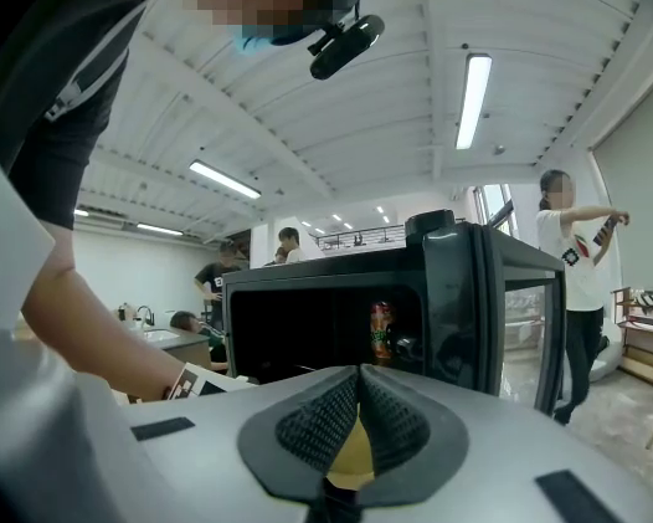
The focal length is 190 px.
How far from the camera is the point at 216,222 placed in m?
5.088

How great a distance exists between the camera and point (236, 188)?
9.768ft

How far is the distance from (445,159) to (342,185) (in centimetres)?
201.2

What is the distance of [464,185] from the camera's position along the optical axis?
272.5 cm

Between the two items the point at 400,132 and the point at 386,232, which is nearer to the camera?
the point at 400,132

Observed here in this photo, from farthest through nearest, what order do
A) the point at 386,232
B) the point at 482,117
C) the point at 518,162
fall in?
1. the point at 386,232
2. the point at 518,162
3. the point at 482,117

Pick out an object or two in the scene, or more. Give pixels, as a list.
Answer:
- red can [381, 326]

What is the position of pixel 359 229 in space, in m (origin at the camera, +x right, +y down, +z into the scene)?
(0.822, -0.826, 4.672)

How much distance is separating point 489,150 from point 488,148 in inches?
3.52

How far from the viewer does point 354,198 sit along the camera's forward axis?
3681 mm

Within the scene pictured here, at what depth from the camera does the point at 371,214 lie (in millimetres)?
4341

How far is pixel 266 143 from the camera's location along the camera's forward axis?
2362 millimetres

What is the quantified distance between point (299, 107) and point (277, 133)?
54.4 cm

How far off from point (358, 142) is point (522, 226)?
3664mm

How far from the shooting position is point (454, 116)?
171.7cm

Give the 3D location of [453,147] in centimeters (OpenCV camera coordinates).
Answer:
(191.1, -183.3, 226.5)

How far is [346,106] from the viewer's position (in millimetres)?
1881

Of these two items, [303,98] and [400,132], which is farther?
[400,132]
